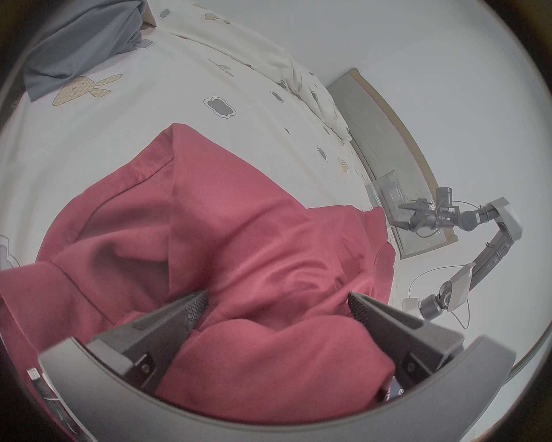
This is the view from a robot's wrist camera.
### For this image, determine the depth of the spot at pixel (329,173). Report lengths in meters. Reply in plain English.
Measured from the camera, the spot at pixel (329,173) is 0.327 m away.

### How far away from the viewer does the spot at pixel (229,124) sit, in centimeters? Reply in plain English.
The spot at pixel (229,124) has a depth from the camera of 16.0 cm.

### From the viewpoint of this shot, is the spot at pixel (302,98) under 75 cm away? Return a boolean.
True

